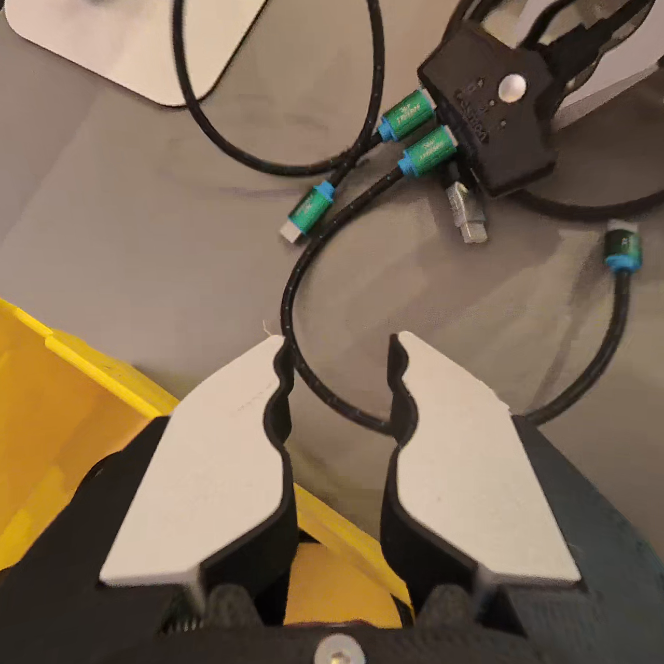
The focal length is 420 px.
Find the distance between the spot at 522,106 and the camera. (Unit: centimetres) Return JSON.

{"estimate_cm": 23.9}

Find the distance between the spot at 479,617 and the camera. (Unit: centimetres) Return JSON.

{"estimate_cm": 6.0}

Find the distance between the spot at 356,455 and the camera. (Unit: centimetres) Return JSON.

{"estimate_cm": 24.8}

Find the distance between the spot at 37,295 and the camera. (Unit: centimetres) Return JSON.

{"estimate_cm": 28.3}

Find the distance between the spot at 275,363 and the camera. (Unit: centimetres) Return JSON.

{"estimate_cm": 11.1}

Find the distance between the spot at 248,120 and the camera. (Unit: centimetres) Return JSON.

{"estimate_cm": 30.0}

